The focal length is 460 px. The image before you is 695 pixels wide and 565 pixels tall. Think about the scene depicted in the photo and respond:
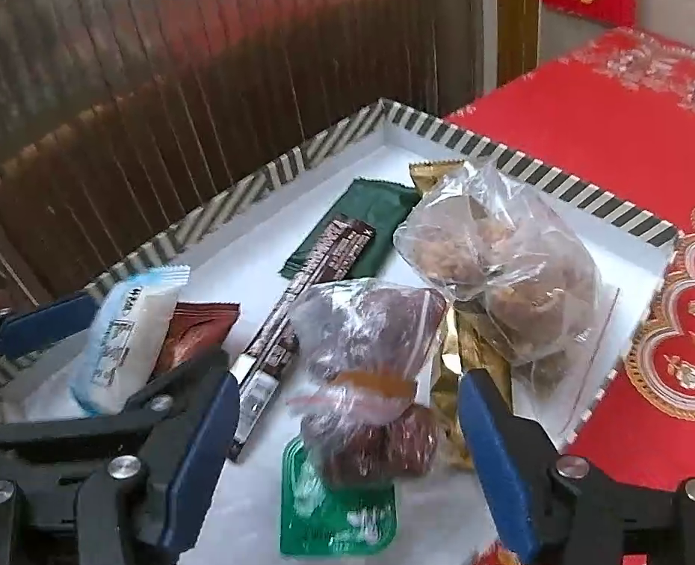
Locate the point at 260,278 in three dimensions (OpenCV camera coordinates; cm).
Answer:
(-5.0, -0.2, 26.4)

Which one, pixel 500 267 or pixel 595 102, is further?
pixel 595 102

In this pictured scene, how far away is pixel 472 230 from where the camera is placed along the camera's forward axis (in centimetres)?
17.8

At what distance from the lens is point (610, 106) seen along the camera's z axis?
35.6 centimetres

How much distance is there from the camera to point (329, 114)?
1.809 ft

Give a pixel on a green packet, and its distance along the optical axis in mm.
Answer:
(338, 514), 155 mm

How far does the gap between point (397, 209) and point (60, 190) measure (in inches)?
12.80

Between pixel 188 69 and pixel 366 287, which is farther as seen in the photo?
pixel 188 69

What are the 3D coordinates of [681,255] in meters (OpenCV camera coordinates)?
(0.209, -0.014, 0.233)

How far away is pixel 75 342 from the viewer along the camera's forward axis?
0.234 meters

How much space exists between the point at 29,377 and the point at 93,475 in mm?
206

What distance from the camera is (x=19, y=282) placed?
0.378 m

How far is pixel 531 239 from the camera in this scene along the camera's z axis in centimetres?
17.4

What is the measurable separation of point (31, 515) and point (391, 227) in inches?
9.12

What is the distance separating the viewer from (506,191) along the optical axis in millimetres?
182

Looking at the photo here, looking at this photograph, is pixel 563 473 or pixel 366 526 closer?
pixel 563 473

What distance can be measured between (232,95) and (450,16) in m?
0.364

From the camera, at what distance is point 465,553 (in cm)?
15.3
